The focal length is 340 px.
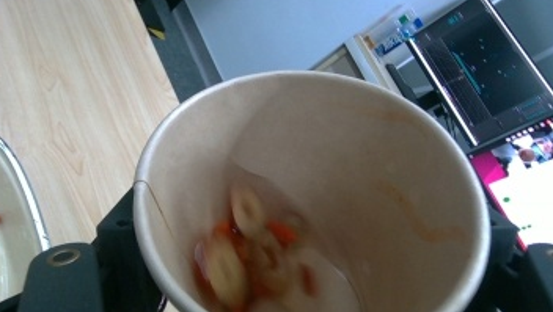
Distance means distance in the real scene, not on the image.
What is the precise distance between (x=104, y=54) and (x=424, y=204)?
0.458 metres

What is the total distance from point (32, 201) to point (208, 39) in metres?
1.687

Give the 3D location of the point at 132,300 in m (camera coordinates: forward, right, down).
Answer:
(0.073, -0.032, 0.032)

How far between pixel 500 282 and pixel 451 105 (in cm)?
171.9

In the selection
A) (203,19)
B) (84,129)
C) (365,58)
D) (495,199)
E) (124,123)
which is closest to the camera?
(84,129)

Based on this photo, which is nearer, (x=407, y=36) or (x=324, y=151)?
(x=324, y=151)

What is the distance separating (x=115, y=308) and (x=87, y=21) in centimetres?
47.4

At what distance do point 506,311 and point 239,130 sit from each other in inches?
3.10

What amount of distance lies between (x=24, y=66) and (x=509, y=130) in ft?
5.537

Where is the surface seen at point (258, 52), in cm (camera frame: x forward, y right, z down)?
(159.4, -8.5, -48.1)

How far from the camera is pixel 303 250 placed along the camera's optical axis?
13.7 centimetres

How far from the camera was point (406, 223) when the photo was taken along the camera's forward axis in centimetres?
9.5

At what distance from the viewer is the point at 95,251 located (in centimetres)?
6.6

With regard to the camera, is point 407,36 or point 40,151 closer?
point 40,151

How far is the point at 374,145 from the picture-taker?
101 millimetres

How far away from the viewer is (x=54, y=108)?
340 millimetres

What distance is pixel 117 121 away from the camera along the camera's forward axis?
39.8 centimetres

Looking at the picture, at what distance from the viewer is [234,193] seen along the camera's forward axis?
0.398 ft

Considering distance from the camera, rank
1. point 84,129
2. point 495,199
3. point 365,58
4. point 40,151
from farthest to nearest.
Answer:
point 495,199 → point 365,58 → point 84,129 → point 40,151

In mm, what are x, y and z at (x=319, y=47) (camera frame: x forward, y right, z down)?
(1457, 180, -456)

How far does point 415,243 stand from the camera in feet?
0.298

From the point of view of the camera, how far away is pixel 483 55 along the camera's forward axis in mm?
1532

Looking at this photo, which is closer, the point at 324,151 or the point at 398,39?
the point at 324,151
